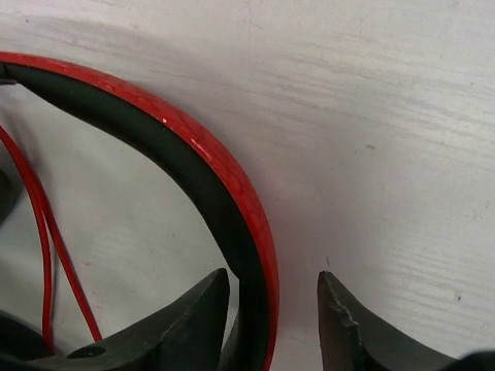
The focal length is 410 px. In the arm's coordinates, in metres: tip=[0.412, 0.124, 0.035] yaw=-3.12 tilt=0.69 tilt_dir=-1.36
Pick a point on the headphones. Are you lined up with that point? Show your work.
Headphones: pixel (116, 106)
Spot straight below the gripper: (271, 281)
Offset right in the image ≈ -0.034 m
Offset up in the image ≈ 0.059 m
Image right, in the arm's axes = (cos(yaw), sin(yaw)) = (cos(-3.12), sin(-3.12)) = (-1.000, -0.022)
Image up, in the arm's axes = (-sin(yaw), cos(yaw)) = (0.022, -1.000)
Move = offset right * image right + offset up * image up = -0.034 * (-1.000, -0.022) + 0.059 * (0.022, -1.000) = (0.035, -0.058) m
New position = tip + move = (0.412, 0.124) + (0.035, -0.058) = (0.447, 0.066) m
Length of the move = sqrt(0.035^2 + (-0.058)^2) = 0.068 m
Lined up (within 0.02 m)? 0.068 >= 0.02, so no
